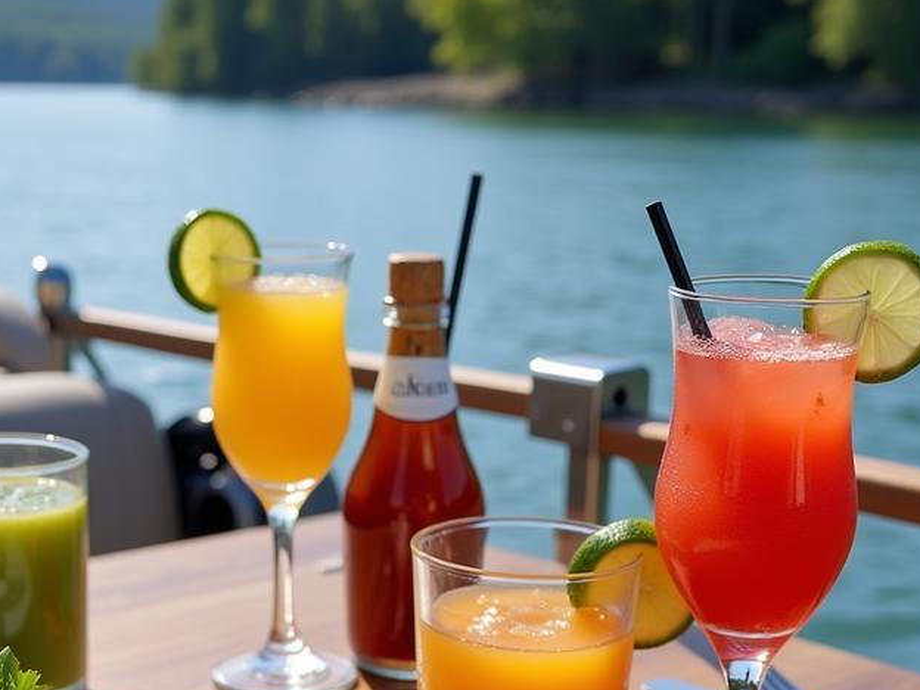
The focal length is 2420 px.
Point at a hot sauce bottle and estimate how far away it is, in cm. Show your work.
Location: (404, 471)
Edges: (381, 675), (429, 252)
Span in the image = sqrt((429 - 381)**2 + (675 - 252)**2) = 426 px
Real span ~ 15.8 cm
Distance = focal length * real span / span in the image = 2420 * 15.8 / 426 = 89.8 cm
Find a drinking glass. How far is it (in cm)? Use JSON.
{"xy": [751, 552], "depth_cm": 71.0}
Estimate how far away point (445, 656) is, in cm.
74.6
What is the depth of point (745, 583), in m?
0.714
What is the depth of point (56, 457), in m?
0.904
